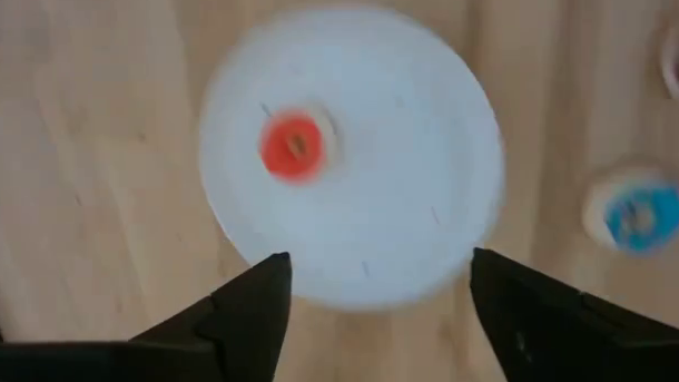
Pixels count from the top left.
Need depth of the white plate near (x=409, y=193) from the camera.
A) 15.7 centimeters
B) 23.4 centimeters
B
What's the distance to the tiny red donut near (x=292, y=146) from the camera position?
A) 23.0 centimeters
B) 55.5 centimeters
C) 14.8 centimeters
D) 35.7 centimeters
A
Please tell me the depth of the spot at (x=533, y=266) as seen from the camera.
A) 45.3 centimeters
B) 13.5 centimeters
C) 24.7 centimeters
C
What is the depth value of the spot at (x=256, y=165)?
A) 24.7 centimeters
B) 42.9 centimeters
A
